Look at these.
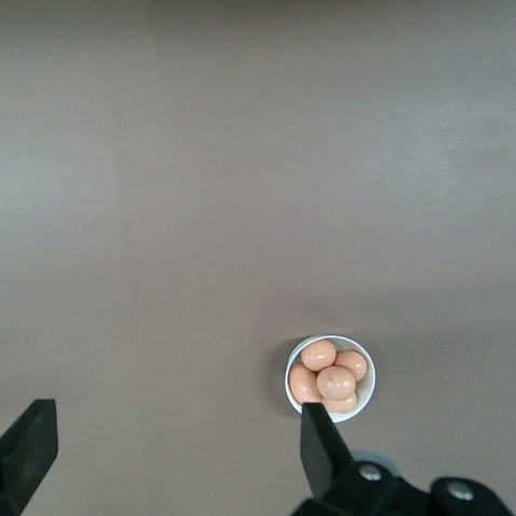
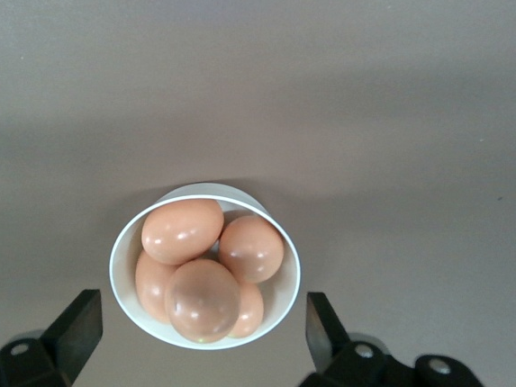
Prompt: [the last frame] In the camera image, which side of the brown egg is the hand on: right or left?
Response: right

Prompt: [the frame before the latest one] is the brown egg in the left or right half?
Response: right

